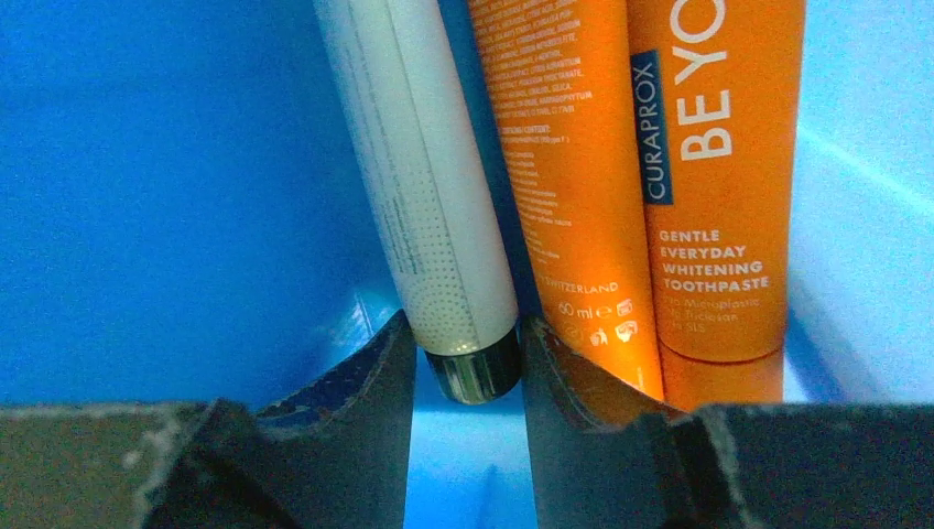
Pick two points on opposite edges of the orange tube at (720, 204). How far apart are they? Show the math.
Actual size ≈ 2.8 cm
Edge pixels: (645, 204), (789, 204)
Apparent size = 789 − 645 = 144 px
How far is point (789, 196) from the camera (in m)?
0.097
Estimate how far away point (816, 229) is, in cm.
11.7
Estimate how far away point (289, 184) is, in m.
0.141
